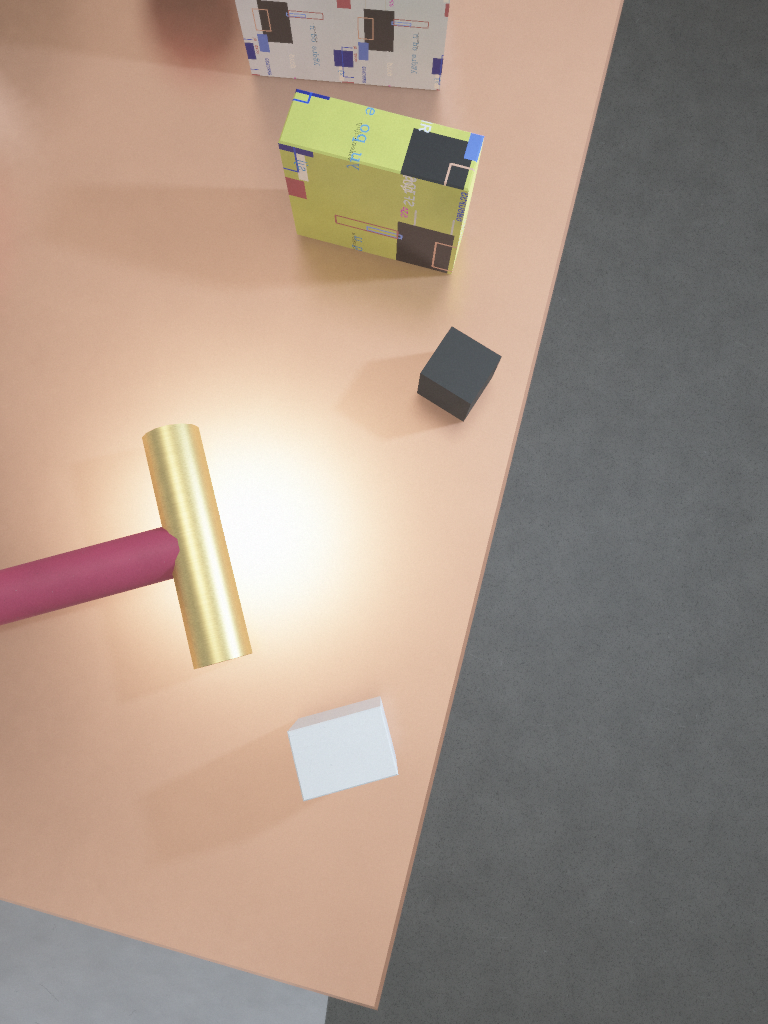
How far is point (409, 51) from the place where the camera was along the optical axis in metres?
0.347

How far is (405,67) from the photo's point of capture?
357mm

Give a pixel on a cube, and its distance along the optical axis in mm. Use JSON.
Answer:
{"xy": [457, 373], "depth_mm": 315}

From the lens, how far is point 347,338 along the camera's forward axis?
1.138 ft

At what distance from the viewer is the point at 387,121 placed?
0.289 meters

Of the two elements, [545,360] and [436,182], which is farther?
[545,360]

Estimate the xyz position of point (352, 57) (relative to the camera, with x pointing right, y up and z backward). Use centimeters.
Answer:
(-1.6, 23.7, -35.3)

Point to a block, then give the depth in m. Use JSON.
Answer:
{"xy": [342, 748], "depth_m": 0.275}

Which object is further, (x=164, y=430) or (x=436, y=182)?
(x=164, y=430)

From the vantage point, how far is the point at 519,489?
124.2 cm

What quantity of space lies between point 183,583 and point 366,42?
0.284 metres

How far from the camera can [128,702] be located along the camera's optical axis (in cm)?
31.6

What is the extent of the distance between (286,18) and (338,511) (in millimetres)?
244

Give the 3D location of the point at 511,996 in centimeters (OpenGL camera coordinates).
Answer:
(20.8, -78.9, -110.4)

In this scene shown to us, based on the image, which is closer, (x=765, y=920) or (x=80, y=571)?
(x=80, y=571)

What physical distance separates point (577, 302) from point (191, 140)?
1.072m

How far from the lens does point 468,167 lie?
28.6 cm

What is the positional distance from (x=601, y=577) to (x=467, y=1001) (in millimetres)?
733

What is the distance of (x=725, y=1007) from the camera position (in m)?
1.104
